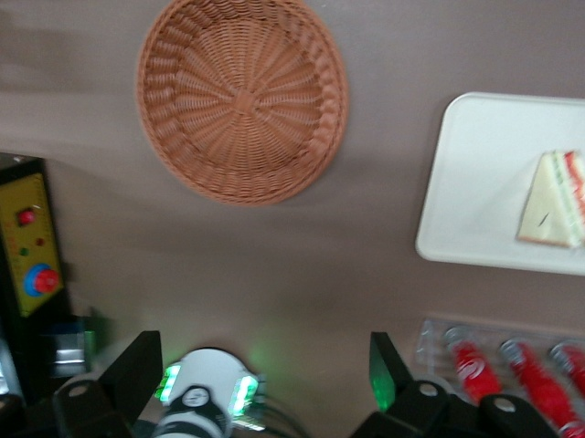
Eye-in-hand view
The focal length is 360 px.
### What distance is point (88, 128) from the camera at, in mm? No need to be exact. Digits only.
570

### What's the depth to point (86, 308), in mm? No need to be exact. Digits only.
724

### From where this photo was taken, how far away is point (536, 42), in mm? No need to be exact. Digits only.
464

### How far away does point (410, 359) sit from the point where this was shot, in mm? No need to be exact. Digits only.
695

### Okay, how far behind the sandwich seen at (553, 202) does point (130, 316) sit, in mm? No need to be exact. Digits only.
176

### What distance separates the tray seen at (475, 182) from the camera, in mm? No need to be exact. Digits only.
546

